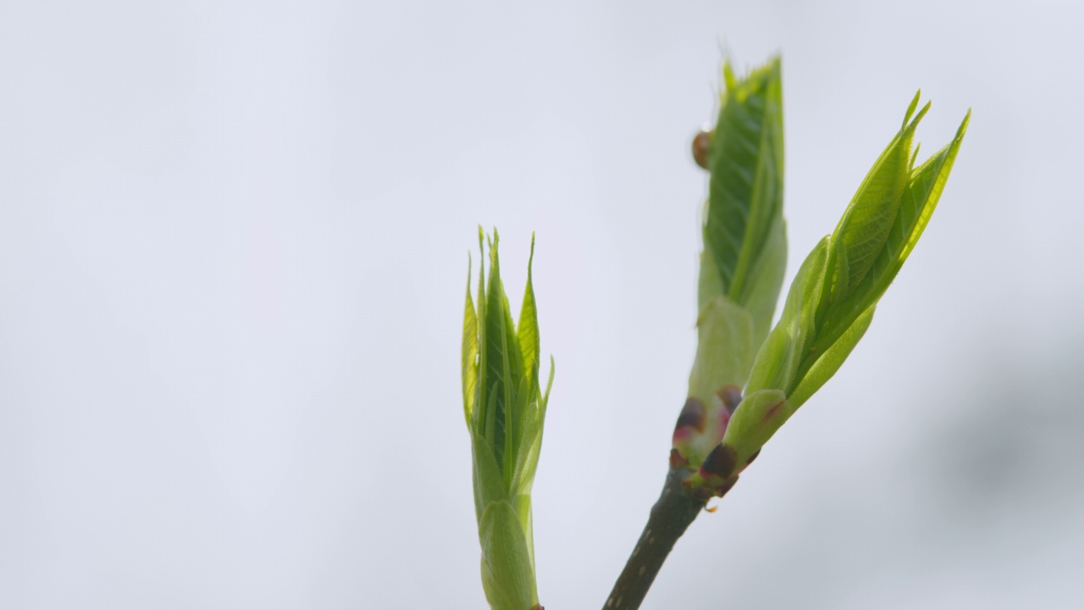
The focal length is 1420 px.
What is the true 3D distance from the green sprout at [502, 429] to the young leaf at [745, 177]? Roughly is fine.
~4 cm.
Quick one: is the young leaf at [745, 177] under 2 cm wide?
Yes.
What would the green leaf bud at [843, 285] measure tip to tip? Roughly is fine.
~4 cm.
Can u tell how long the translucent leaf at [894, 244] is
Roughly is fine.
~3 cm.
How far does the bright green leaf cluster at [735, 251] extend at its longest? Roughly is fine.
~4 cm.
